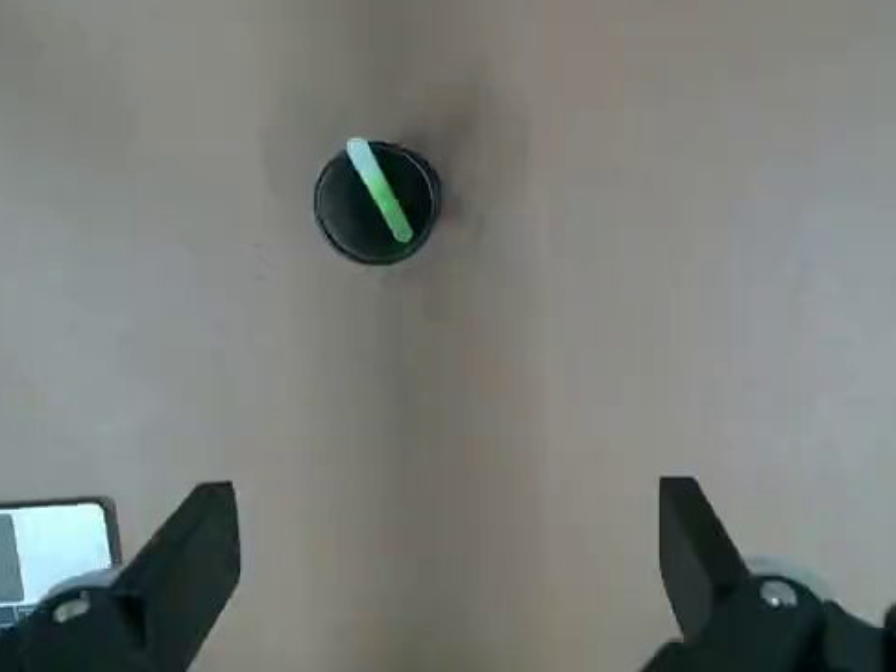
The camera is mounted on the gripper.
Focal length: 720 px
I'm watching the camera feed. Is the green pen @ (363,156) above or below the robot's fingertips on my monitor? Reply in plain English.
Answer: In the image, the green pen @ (363,156) is above the robot's fingertips.
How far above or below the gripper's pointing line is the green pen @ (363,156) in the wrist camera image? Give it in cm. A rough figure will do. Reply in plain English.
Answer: The up/down move of the end effector in its own frame that lines it up with the green pen @ (363,156) is 7 cm up.
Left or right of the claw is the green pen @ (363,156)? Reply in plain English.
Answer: To center on the green pen @ (363,156), the arm must translate left.
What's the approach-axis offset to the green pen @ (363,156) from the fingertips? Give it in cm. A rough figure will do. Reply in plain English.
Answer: The forward distance from the fingertips along the gripper's pointing direction to the green pen @ (363,156) is 34 cm.
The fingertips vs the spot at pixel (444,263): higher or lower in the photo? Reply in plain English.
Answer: In the photo, the fingertips appear lower than the spot at pixel (444,263).
